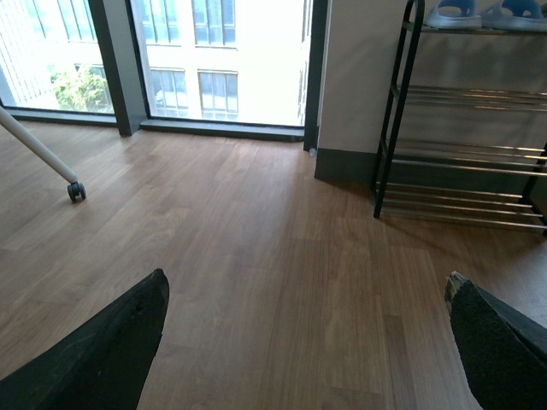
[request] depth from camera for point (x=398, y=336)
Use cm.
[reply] 66
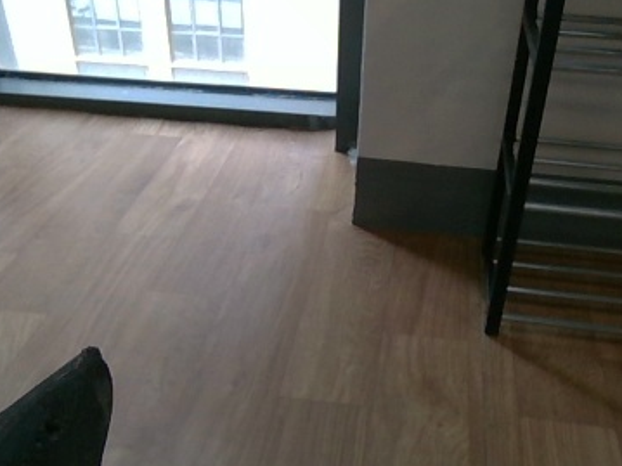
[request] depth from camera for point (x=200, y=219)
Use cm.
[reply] 111
